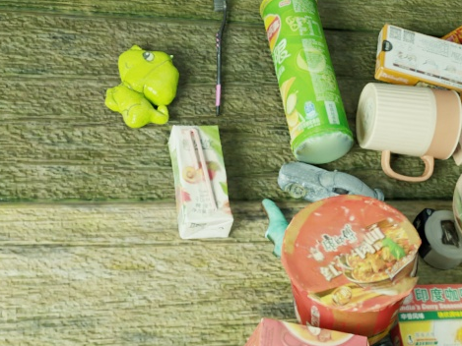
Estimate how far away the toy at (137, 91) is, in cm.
101.0
